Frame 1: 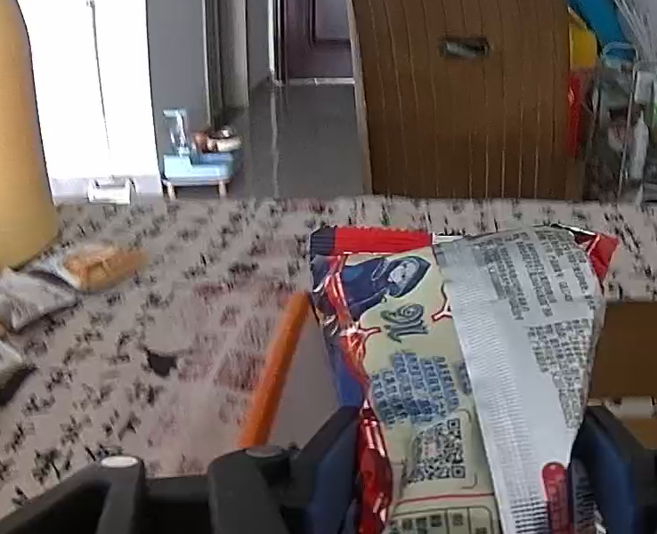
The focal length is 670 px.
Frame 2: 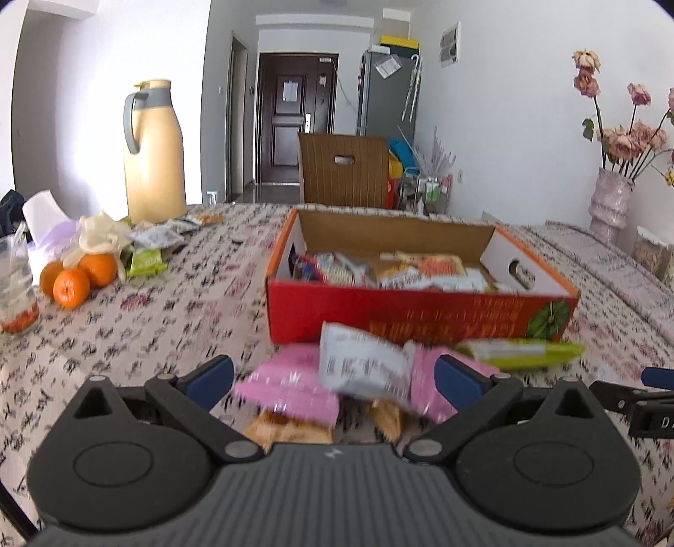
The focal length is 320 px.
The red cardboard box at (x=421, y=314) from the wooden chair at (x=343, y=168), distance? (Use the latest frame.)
Around 1048 mm.
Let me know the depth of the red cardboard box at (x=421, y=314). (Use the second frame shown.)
Around 261 mm.
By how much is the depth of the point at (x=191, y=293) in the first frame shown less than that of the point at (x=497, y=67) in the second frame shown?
784 mm.
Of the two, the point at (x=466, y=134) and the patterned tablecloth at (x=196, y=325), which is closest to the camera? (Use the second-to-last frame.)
The patterned tablecloth at (x=196, y=325).
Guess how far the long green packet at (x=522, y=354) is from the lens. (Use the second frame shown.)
Around 235 mm.
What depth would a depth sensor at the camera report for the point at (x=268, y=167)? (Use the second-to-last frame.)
Around 2977 mm.
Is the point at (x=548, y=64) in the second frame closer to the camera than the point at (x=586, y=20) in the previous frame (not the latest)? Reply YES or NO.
YES.
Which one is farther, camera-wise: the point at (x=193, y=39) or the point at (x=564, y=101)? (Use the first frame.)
The point at (x=193, y=39).
